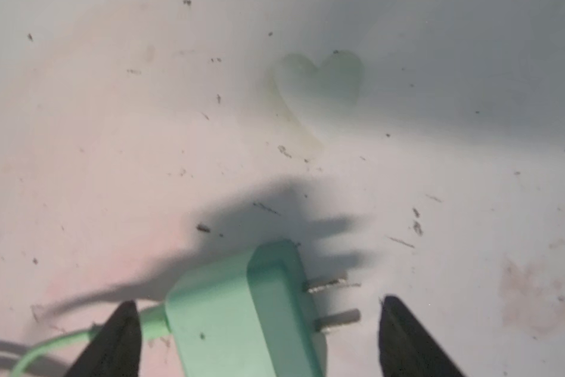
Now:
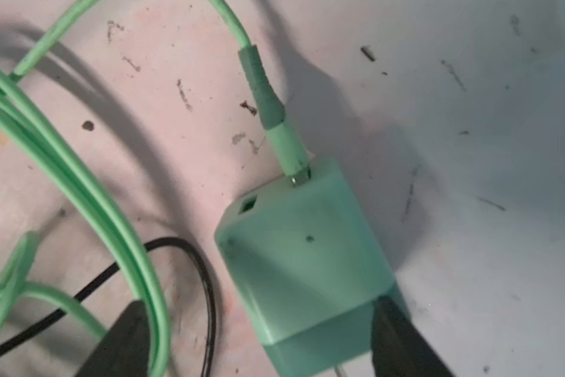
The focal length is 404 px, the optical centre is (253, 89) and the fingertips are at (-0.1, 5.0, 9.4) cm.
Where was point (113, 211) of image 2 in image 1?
out of view
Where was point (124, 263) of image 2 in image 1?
out of view
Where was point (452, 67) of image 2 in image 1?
[262, 204]
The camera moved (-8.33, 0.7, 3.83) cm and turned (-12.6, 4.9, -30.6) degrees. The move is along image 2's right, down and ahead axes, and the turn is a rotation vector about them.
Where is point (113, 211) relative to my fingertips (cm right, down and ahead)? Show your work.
In image 1: out of view, so can't triangulate
Depth: about 11.7 cm
Right of the camera: about -4.1 cm
Down from the camera: about 3.3 cm
From the fingertips = (right, down, depth) - fingertips = (-4.1, 3.3, 11.7) - (-0.1, 5.0, 9.4) = (-4.0, -1.7, 2.3) cm
Is that point where the fingertips would close? no
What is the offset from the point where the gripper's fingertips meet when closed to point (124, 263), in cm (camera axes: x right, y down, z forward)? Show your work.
In image 1: out of view, so can't triangulate
Depth: about 11.9 cm
Right of the camera: about -3.8 cm
Down from the camera: about 4.8 cm
From the fingertips = (right, down, depth) - fingertips = (-3.8, 4.8, 11.9) - (-0.1, 5.0, 9.4) = (-3.7, -0.2, 2.5) cm
Is that point where the fingertips would close? no
